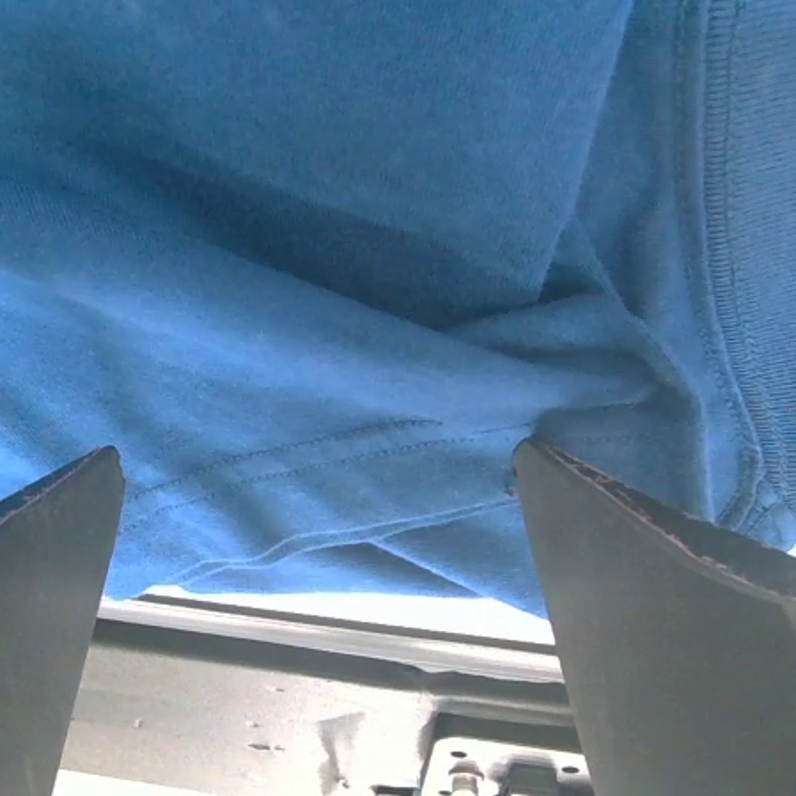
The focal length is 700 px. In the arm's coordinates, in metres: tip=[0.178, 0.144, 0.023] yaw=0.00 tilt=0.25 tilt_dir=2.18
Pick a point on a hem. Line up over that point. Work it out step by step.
Hem: at (341, 460)
Spot straight below the gripper: (325, 427)
Error right in the picture ~ 0.004 m
Error up in the picture ~ -0.008 m
Picture right, in the arm's axes = (cos(yaw), sin(yaw)) = (cos(0.00), sin(0.00)) = (1.000, 0.000)
Picture up, in the arm's axes = (-sin(yaw), cos(yaw)) = (0.000, 1.000)
Move = error right * picture right + error up * picture up = 0.004 * (1.000, 0.000) + (-0.008) * (0.000, 1.000) = (0.004, -0.008) m
Goal = tip + move = (0.178, 0.144) + (0.004, -0.008) = (0.182, 0.136) m
Distance to move = sqrt(0.004**2 + (-0.008)**2) = 0.009 m
Lined up before moving (within 0.02 m)? 0.009 < 0.02, so yes
